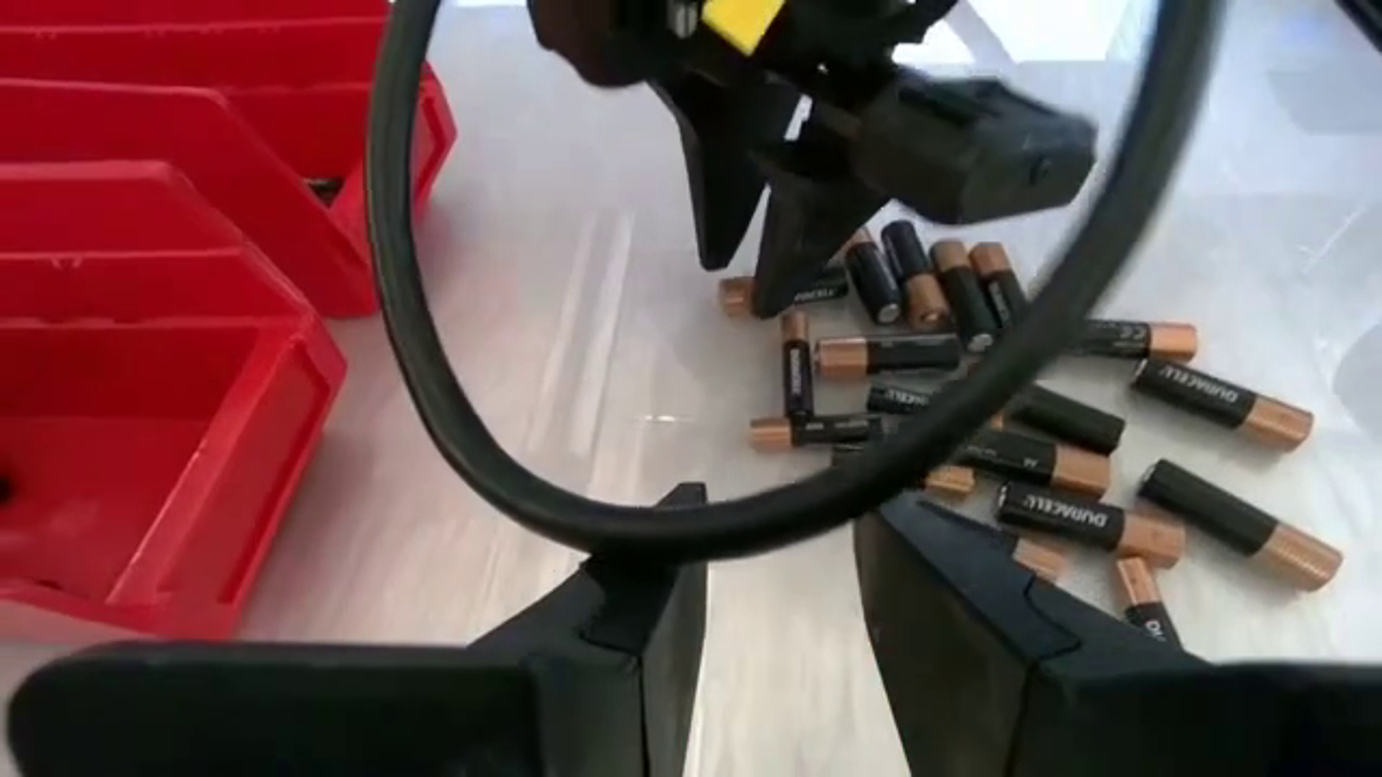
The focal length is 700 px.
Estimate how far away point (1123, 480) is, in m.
0.218
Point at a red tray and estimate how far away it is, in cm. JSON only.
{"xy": [175, 374], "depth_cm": 22.7}
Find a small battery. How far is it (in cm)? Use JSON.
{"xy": [1255, 532], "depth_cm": 19.3}
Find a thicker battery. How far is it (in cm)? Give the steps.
Pixel: (851, 357)
Endpoints: (817, 359), (961, 352)
Size in pixels = sqrt((961 - 817)**2 + (359 - 352)**2) = 144 px
Real size ~ 4.9 cm
Depth = focal length * real size / size in pixels = 700 * 4.9 / 144 = 23.8 cm
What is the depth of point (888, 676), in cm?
9.0
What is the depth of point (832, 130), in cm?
18.4
